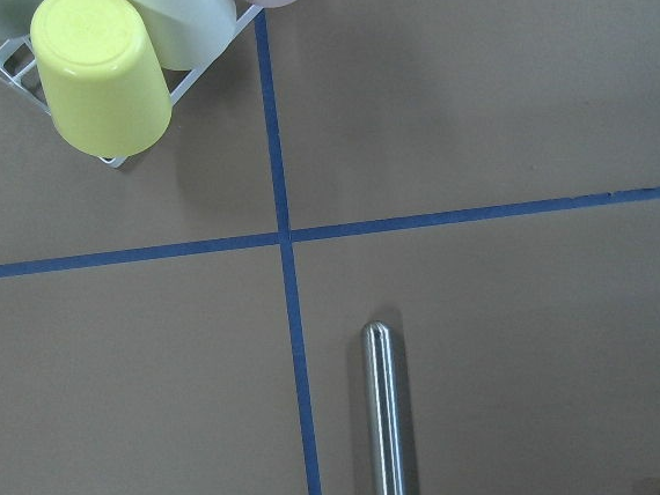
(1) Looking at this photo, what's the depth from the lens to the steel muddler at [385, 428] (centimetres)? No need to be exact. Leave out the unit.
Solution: 40
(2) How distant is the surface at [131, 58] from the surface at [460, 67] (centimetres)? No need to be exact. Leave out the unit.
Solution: 27
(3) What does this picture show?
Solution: It shows a grey-brown surface marked with crossing blue lines, with cups on a white rack in the upper left and a shiny metal rod near the bottom.
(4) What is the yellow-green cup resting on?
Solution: A white wire rack
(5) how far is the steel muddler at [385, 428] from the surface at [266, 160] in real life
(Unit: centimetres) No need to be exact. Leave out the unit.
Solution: 23
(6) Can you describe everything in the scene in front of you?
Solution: I'm looking down at a grey-brown surface divided by blue lines that cross each other. A white wire rack at the upper left holds upside-down cups, including a pale yellow-green one and a whitish one. A shiny metal rod with a rounded end extends in from the bottom edge.
